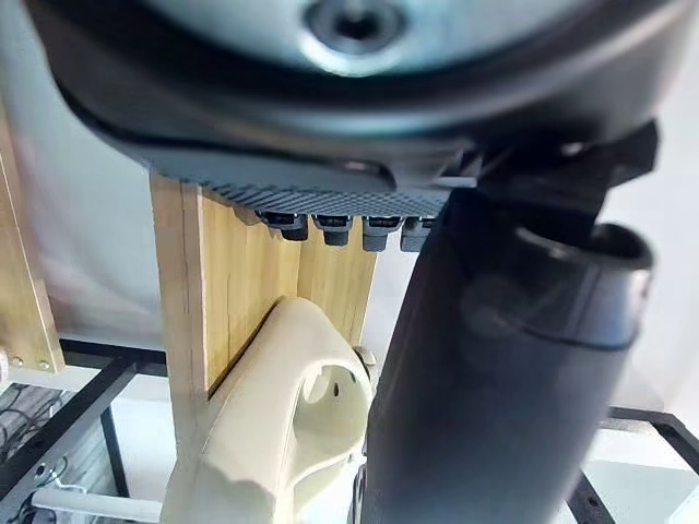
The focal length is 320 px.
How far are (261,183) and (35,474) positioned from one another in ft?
1.27

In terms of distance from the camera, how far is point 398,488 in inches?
2.63

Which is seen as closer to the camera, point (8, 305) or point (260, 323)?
point (260, 323)

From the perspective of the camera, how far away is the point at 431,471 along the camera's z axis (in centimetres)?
6.1

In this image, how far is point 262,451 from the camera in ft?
0.41

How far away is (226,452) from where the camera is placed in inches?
4.64

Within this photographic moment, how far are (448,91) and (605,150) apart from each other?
0.082 feet

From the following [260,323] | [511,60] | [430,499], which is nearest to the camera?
[511,60]

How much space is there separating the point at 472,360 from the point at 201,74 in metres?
0.06

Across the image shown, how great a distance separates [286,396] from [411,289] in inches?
4.03

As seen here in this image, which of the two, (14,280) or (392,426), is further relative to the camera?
(14,280)

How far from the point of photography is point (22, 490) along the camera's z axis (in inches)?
10.06

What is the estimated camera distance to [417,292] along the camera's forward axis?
2.42 inches

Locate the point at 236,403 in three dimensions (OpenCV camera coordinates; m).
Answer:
(-0.052, 0.051, 0.133)

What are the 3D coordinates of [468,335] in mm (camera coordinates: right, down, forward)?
(17, 9, 54)

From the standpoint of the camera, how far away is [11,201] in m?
0.30

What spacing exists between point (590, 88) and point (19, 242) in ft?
1.51

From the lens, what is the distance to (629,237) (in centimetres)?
5.0

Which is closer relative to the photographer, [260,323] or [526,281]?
[526,281]

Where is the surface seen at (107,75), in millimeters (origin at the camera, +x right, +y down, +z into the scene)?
(-35, -28, 44)

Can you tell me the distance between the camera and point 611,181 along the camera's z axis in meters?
0.05

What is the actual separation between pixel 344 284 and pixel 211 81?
263 mm

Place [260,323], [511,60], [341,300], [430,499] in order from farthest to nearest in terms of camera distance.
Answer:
[341,300], [260,323], [430,499], [511,60]
